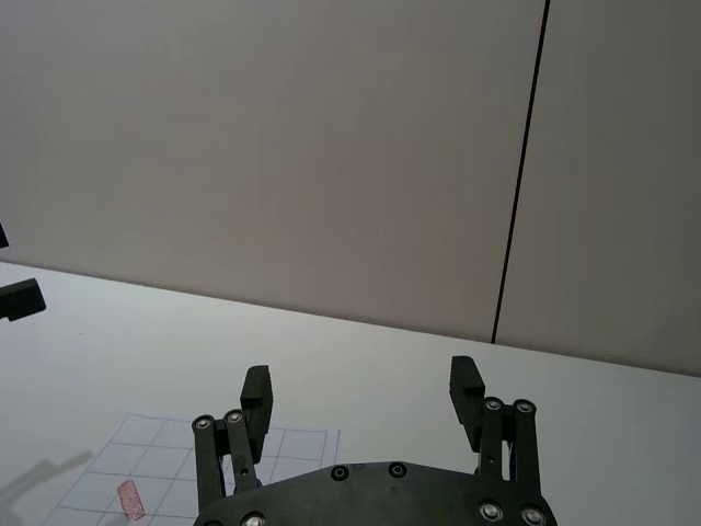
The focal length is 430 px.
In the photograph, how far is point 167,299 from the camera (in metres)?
0.629

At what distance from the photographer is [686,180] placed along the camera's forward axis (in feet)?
1.373

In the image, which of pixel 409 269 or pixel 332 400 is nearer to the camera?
pixel 332 400

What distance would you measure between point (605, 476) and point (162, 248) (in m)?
0.603

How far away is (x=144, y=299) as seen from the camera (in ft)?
2.049

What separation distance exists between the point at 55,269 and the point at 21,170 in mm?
166

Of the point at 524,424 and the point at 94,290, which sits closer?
the point at 524,424

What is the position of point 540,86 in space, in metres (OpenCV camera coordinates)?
(0.190, -0.175, 0.423)

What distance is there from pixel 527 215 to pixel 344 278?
0.237 meters

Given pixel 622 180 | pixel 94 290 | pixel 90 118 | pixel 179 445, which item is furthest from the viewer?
pixel 94 290

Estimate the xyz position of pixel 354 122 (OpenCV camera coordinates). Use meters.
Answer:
(0.008, -0.160, 0.488)

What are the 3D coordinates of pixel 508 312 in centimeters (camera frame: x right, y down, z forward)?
(19.7, 6.0, 52.6)

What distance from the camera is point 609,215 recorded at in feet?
1.479

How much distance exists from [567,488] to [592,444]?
64mm

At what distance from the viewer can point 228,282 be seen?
0.630 m

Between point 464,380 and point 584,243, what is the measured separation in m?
0.389

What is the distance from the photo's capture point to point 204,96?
1.732 ft

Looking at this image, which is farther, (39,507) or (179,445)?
(179,445)

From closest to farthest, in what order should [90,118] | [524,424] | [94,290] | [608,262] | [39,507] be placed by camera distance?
1. [524,424]
2. [39,507]
3. [608,262]
4. [90,118]
5. [94,290]

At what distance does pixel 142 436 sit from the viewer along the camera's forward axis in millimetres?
390

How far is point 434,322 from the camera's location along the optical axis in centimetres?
56.1

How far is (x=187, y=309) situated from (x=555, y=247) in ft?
1.573

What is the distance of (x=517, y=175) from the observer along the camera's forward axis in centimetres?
46.2
